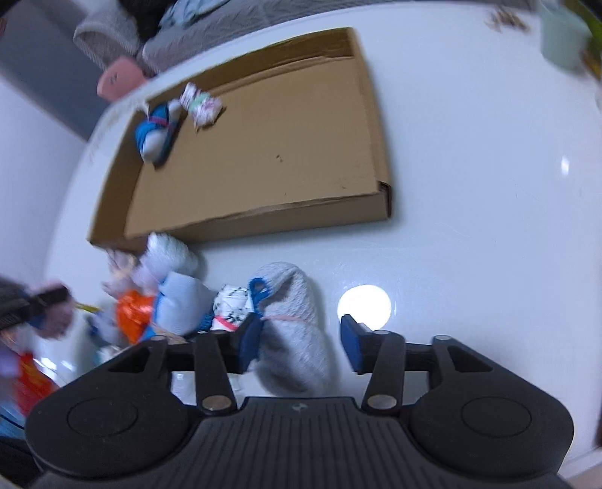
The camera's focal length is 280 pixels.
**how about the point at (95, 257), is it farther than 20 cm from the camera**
Yes.

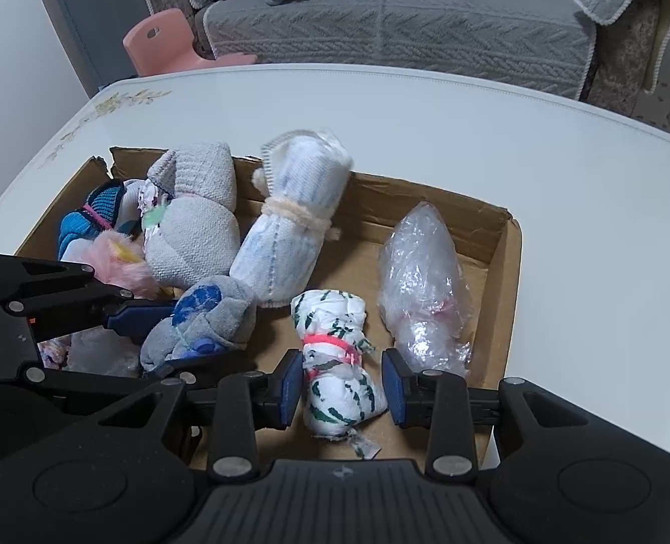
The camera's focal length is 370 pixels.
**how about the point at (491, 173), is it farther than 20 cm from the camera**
Yes.

